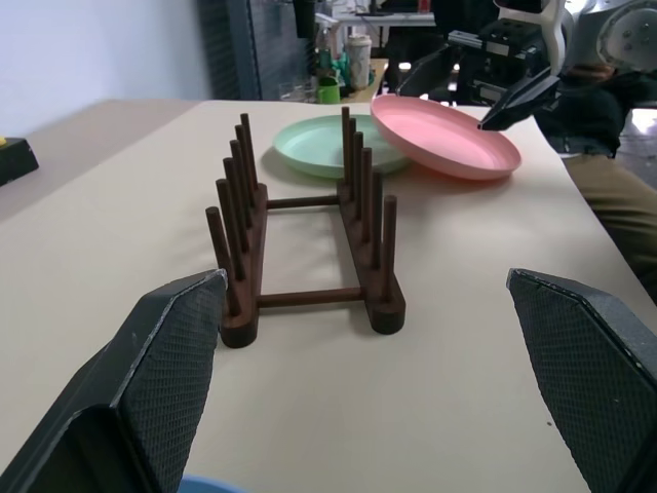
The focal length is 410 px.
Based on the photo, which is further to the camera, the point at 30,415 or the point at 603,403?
the point at 30,415

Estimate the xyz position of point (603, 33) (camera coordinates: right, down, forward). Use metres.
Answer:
(0.246, -0.194, 0.359)

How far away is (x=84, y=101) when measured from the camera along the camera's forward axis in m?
0.789

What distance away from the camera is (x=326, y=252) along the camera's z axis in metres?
0.348

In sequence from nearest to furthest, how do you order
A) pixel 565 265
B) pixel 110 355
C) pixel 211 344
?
pixel 110 355, pixel 211 344, pixel 565 265

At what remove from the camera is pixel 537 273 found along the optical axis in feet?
0.304

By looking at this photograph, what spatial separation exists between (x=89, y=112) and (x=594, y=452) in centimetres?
91.4

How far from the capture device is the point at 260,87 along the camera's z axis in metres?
1.183

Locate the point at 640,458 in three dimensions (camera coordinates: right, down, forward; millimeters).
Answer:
(49, 33, 63)

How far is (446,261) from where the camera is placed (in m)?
0.327

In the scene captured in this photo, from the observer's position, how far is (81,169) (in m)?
0.537

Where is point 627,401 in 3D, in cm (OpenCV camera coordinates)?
(4.6, 2.3, 6.2)

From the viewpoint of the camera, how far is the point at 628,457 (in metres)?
0.062

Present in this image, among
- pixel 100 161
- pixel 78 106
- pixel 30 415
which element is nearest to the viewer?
pixel 30 415

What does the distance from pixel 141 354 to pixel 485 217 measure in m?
0.371

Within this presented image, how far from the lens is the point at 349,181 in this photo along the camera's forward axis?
15.77 inches

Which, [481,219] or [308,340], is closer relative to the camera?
[308,340]

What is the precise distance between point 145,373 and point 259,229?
299 mm

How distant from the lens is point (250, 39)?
43.63 inches

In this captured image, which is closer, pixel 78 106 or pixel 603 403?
pixel 603 403

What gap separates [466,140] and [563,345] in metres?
0.520

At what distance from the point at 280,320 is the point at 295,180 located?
0.233 meters

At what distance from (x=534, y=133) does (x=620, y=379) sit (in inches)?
23.82
